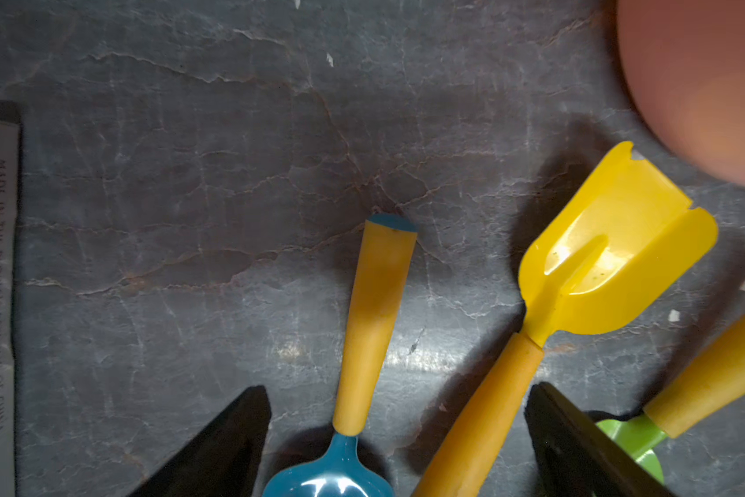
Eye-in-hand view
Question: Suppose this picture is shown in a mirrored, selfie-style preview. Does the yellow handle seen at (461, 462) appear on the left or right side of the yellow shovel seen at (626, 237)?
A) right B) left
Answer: A)

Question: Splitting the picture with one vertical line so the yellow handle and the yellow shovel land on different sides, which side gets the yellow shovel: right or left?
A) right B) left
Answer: A)

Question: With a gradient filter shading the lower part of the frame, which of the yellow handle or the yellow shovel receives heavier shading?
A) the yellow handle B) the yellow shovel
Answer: A)

